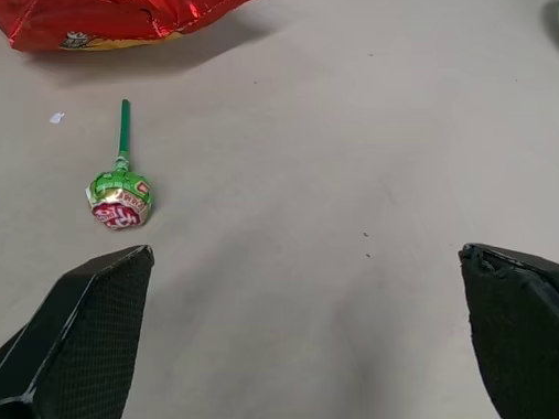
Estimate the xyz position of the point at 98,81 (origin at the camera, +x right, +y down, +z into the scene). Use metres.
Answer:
(-0.100, -0.071, 0.238)

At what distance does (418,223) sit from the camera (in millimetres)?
218

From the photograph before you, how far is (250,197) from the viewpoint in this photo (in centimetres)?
20.6

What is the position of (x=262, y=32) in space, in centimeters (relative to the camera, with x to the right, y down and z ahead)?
(-1.2, -12.2, 30.3)

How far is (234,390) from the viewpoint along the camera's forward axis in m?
0.146

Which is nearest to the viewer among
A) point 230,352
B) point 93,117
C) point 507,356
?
point 507,356

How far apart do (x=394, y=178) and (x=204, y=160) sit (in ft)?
0.332

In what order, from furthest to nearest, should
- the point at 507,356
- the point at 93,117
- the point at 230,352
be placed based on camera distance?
the point at 93,117 > the point at 230,352 > the point at 507,356

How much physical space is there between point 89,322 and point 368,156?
0.201m

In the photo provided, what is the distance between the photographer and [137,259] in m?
0.093

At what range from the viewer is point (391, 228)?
0.212m

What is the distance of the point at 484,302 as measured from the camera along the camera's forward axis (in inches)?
3.50

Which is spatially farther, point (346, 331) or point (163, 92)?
point (163, 92)

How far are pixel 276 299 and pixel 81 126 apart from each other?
0.428 feet

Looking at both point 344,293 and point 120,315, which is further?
point 344,293

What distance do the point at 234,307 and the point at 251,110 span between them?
0.124 meters

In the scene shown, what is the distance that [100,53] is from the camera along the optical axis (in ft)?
0.833

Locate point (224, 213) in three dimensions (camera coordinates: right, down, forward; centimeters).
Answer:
(-2.5, 0.2, 19.6)

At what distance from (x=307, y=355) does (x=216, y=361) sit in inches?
1.34

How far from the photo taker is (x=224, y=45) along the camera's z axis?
0.285 meters

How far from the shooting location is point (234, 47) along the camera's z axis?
0.938ft

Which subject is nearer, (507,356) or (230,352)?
(507,356)

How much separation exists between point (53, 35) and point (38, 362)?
0.206 m
